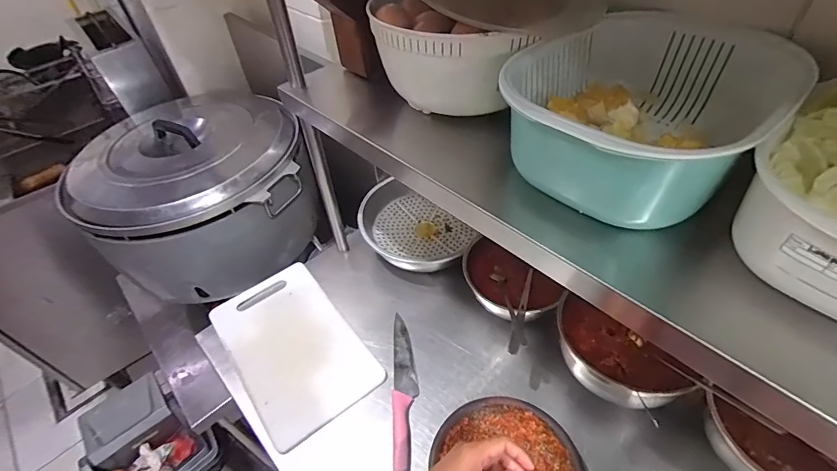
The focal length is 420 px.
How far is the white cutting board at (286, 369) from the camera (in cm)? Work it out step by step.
Opposite edges: (243, 291), (335, 417)
Actual size: about 27.7 cm
Apparent size = sqrt((335 - 243)^2 + (417 - 291)^2) = 156 px
Depth = focal length * actual size / apparent size = 420 * 27.7 / 156 = 74.6 cm
